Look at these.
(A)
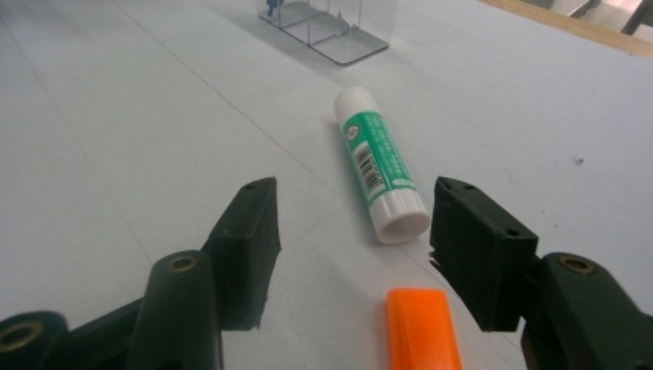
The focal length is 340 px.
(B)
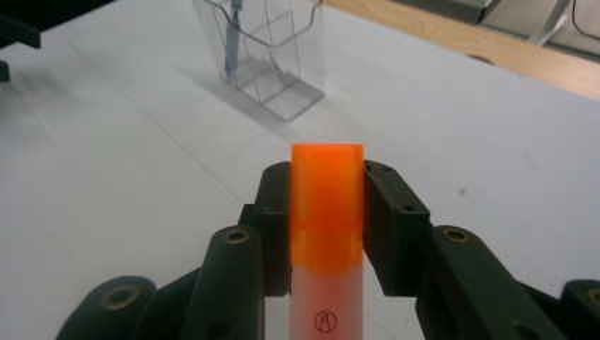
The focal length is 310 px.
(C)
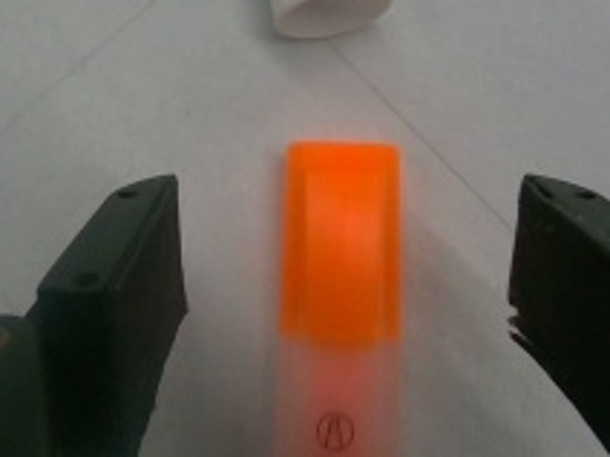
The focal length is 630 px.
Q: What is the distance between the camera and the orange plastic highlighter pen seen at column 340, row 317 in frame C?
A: Approximately 12.5 centimetres.
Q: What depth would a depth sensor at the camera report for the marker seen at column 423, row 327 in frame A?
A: About 12.3 centimetres from the camera.
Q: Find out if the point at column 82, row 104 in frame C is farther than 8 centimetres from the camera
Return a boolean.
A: True
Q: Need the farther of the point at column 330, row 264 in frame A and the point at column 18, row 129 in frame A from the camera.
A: The point at column 18, row 129 in frame A, by depth.
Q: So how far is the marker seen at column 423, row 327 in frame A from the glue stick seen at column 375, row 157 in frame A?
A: Best guess: 7.9 centimetres.
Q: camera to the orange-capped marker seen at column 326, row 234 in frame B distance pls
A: Roughly 8.5 centimetres from the viewpoint.
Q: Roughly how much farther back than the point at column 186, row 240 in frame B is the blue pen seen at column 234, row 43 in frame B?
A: That's about 3.9 centimetres.
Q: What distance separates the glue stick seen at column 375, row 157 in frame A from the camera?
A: Approximately 16.6 centimetres.
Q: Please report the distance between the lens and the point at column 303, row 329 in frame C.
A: Approximately 12.5 centimetres.
